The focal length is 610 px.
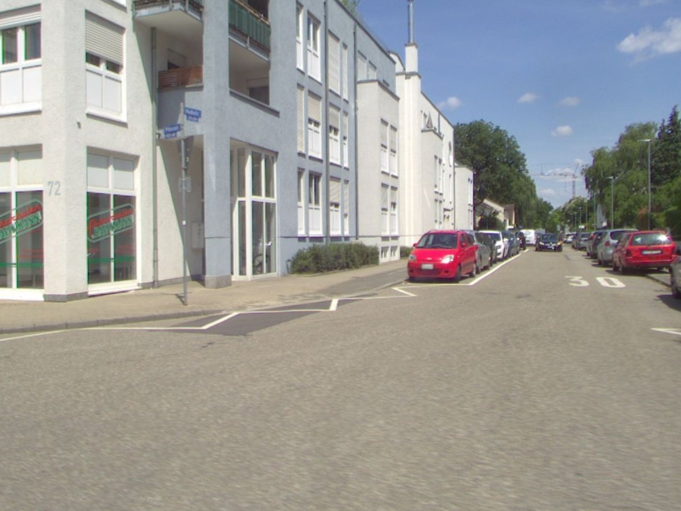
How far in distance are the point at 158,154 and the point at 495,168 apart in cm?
5660

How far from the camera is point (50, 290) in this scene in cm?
1302

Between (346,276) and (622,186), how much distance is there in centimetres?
6071

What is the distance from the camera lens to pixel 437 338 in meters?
8.71

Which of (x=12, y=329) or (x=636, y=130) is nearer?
(x=12, y=329)

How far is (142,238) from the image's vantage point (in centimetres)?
1537

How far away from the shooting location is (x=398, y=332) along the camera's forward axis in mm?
9336

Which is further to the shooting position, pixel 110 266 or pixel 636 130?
pixel 636 130

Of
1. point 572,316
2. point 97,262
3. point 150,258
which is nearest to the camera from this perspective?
point 572,316

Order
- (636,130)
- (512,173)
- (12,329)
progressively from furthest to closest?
1. (636,130)
2. (512,173)
3. (12,329)

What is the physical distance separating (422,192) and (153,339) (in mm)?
32348

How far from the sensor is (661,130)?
66.0m

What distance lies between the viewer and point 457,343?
836 cm

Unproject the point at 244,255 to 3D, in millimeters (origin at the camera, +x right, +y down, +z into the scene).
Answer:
(-3192, 3, 20183)

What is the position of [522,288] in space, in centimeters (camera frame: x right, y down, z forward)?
(474, 82, 1663)

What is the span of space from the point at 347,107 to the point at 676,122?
52402 mm

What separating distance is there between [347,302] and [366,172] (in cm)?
1404

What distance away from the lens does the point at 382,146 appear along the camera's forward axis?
90.6 ft

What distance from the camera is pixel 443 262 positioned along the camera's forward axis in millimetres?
17647

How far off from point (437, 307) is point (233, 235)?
9269 millimetres

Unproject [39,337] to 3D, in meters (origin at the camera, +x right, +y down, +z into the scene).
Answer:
(-4.69, 1.23, 9.24)

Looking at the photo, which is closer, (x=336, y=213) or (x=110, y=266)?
(x=110, y=266)

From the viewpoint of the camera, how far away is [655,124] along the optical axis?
74297 mm
